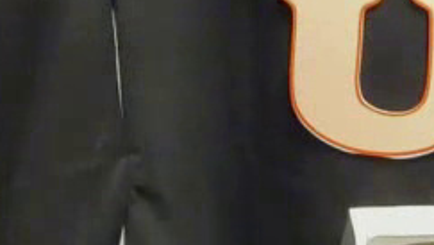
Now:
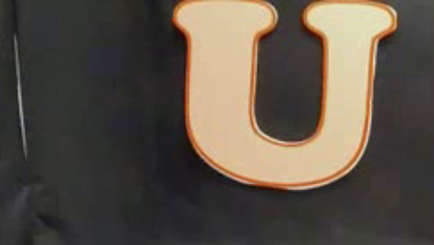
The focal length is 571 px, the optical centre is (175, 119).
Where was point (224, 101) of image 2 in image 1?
[330, 71]
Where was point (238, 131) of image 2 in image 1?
[344, 101]
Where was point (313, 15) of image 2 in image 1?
out of view
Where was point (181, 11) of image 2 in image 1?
out of view
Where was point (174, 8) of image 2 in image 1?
out of view
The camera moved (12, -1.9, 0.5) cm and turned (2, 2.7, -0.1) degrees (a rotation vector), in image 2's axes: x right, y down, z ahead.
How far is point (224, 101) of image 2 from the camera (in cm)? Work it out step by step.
Same point in image 1: (330, 71)
Lens distortion: too large to triangulate
Estimated depth ≈ 83.6 cm
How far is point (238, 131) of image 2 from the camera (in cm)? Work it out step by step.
Same point in image 1: (344, 101)
Lens distortion: too large to triangulate
Estimated depth ≈ 83.2 cm
